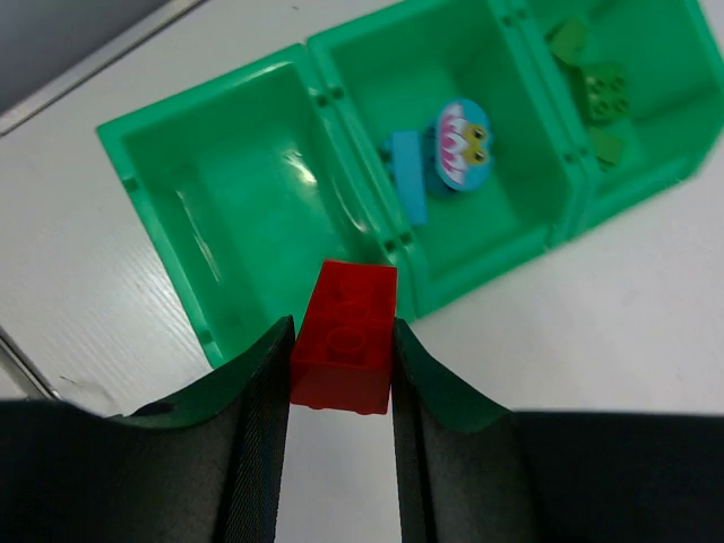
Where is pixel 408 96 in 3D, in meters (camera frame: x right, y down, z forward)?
(0.036, -0.132, 0.327)

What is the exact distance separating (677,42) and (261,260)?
315 mm

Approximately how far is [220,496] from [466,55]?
31.1 cm

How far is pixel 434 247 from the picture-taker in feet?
1.071

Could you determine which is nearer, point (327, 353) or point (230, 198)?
point (327, 353)

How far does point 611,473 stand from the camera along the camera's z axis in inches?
1.25

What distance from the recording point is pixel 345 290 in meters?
0.157

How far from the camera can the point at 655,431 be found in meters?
0.034

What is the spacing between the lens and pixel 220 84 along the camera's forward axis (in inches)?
9.31

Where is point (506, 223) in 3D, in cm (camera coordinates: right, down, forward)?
(11.0, -3.8, 33.2)

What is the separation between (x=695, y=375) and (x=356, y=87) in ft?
1.160

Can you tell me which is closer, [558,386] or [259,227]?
[259,227]

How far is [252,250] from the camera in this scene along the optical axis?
313 mm

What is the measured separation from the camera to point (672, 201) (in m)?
0.357

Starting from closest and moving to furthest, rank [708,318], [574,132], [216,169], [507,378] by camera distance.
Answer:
[574,132] < [216,169] < [507,378] < [708,318]

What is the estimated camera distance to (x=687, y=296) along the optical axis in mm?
358

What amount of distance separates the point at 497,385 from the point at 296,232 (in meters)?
0.190
